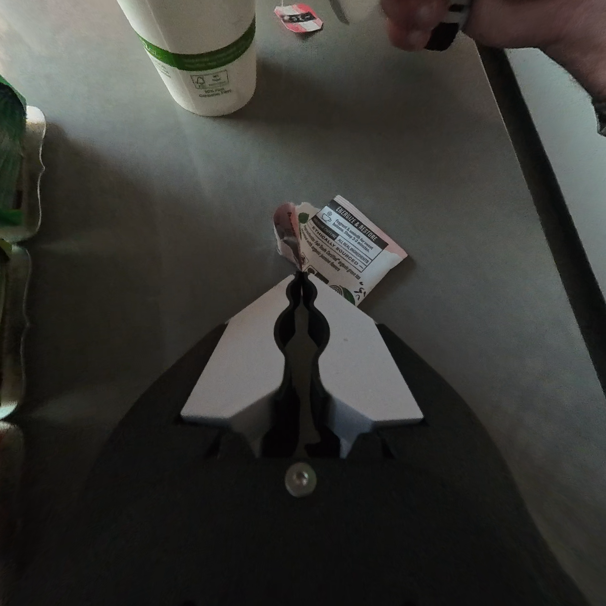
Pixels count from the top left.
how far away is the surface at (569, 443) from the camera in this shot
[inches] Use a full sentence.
The surface at (569, 443) lies at roughly 5.6 inches from the camera.
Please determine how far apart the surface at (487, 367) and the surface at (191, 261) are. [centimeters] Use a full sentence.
The vector from the surface at (487, 367) to the surface at (191, 261) has a length of 18.6 centimeters.
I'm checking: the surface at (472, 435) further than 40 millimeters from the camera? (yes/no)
Yes.
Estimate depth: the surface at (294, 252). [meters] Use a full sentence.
From where the picture was taken, the surface at (294, 252) is about 0.143 meters away.
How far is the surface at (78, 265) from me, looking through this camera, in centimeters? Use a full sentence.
Looking through the camera, the surface at (78, 265) is about 14.9 centimeters away.
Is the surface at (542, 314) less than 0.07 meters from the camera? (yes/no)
No.
